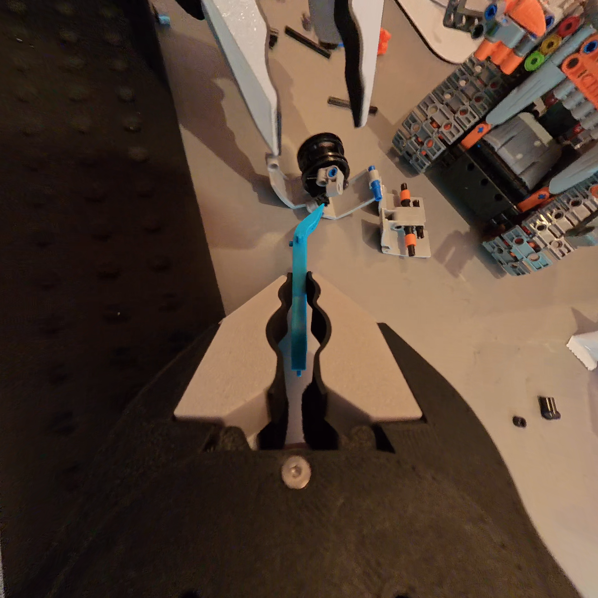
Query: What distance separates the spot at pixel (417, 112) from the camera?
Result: The spot at pixel (417, 112) sits about 188 mm away.
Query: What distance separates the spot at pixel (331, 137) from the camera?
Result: The spot at pixel (331, 137) sits about 147 mm away.
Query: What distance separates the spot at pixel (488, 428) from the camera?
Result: The spot at pixel (488, 428) sits about 176 mm away.
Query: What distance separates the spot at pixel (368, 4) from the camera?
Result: The spot at pixel (368, 4) sits about 119 mm away.
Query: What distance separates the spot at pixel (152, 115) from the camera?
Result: The spot at pixel (152, 115) sits about 153 mm away.
